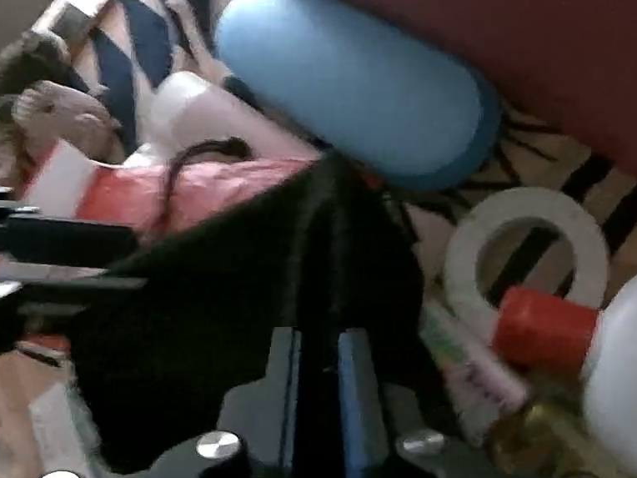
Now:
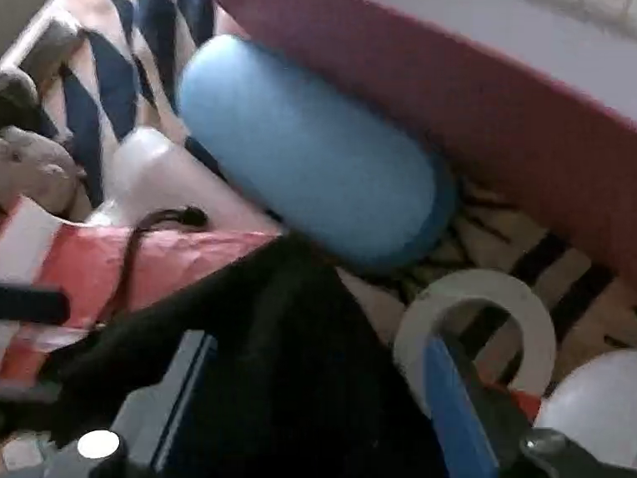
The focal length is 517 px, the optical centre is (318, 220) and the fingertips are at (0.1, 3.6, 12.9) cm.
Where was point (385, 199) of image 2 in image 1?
[430, 117]
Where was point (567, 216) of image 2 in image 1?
[610, 131]
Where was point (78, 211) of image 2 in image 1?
[114, 157]
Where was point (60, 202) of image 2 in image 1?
[95, 149]
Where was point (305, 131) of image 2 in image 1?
[346, 57]
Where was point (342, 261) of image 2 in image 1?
[388, 184]
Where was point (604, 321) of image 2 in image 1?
out of view
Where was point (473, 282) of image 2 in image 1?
[523, 201]
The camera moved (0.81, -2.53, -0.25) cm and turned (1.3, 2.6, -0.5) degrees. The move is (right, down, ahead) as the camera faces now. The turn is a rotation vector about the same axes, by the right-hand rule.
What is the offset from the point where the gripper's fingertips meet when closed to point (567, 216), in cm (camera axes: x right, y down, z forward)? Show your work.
Match in image 1: (610, 131)
Lens distortion: too large to triangulate
Estimated depth ≈ 15.6 cm
Right of the camera ≈ 8.2 cm
Down from the camera ≈ -0.1 cm
From the fingertips = (right, down, depth) - fingertips = (8.2, -0.1, 15.6) - (0.1, 3.6, 12.9) = (8.1, -3.7, 2.7) cm
Between the fingers? no
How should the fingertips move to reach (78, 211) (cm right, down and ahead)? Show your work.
Match in image 1: (114, 157)
Lens distortion: too large to triangulate
Estimated depth ≈ 28.7 cm
Right of the camera ≈ -14.4 cm
Down from the camera ≈ -0.6 cm
From the fingertips = (right, down, depth) - fingertips = (-14.4, -0.6, 28.7) - (0.1, 3.6, 12.9) = (-14.5, -4.2, 15.8) cm
Between the fingers? no
